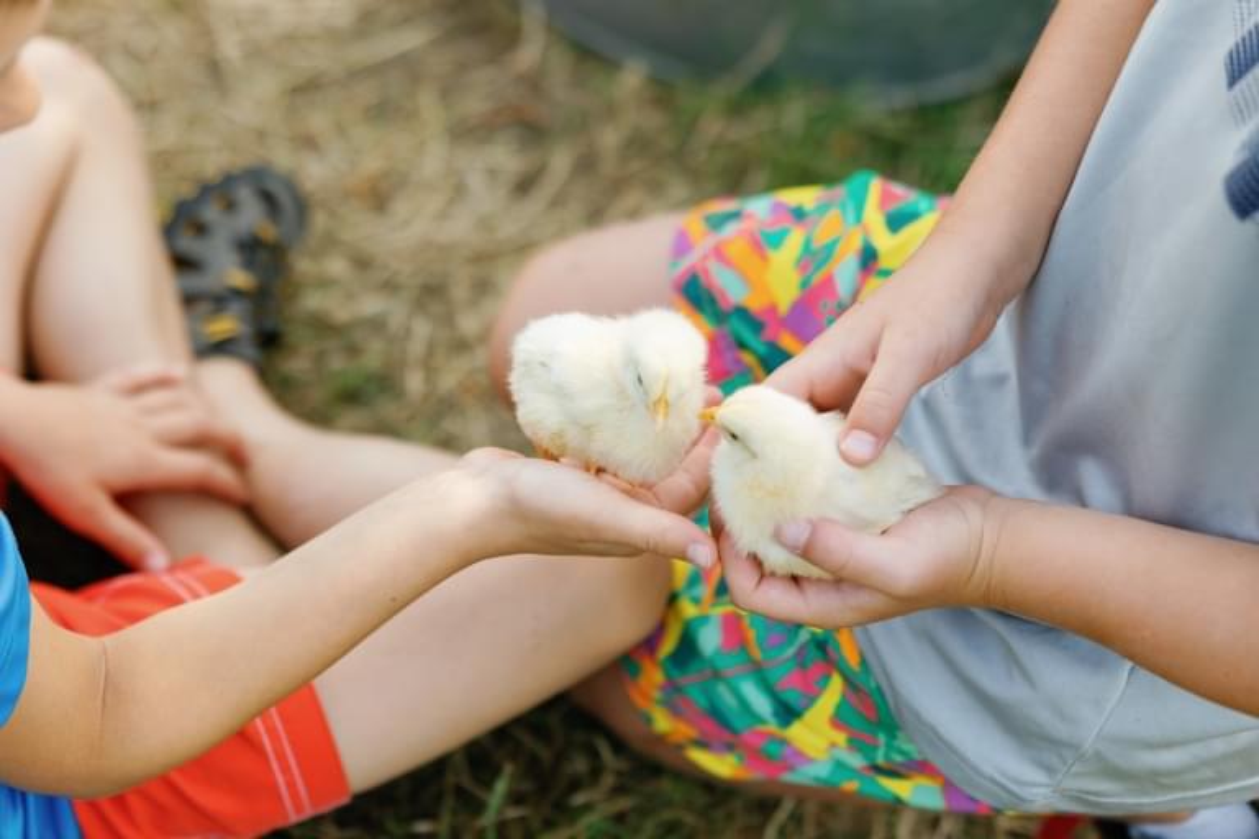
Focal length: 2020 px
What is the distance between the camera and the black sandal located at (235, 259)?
The black sandal located at (235, 259) appears at a camera distance of 1.176 m.
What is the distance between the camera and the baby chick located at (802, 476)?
The baby chick located at (802, 476) appears at a camera distance of 0.793 m.
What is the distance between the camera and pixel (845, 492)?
Pixel (845, 492) appears at a camera distance of 0.800 m.
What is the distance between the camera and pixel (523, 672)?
Pixel (523, 672) appears at a camera distance of 0.915 m.
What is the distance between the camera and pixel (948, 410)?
Pixel (948, 410) appears at a camera distance of 0.893 m.
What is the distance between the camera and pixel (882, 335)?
Pixel (882, 335) appears at a camera distance of 0.831 m.
